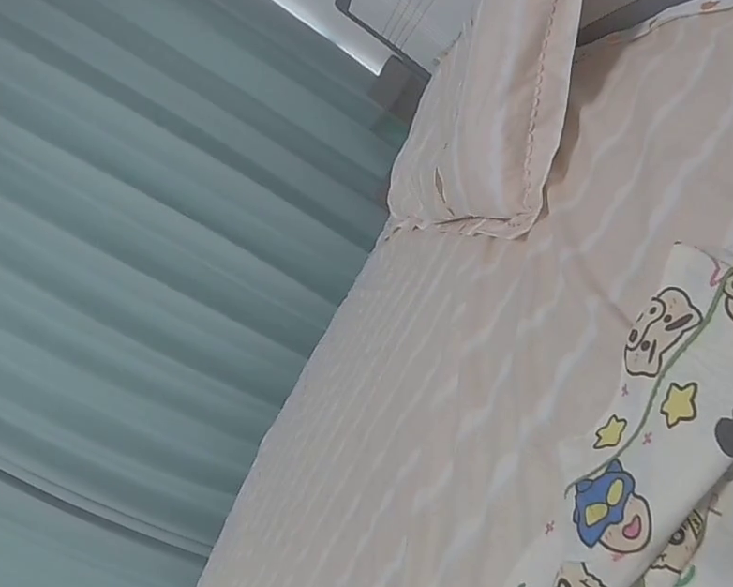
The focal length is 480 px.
> Based on this photo, what's the distance between pixel (186, 82) and pixel (707, 389) (centimetres)? Round it. Write numbers in words.
One hundred seventy-four centimetres
> Report the depth value at pixel (221, 42). Answer in centimetres. Round it. Write numbers in words.
One hundred fifty-nine centimetres
> Any idea how far pixel (535, 524) is from pixel (680, 265) (centimetres)? Round it. Write numbers in words.
Eighteen centimetres
> How much distance separates the camera from pixel (186, 82) (centimetres)? Round it. Write numbers in words.
One hundred fifty-eight centimetres
> Quick one: pixel (680, 265) nearer the lens than pixel (443, 503)? Yes or no?
Yes
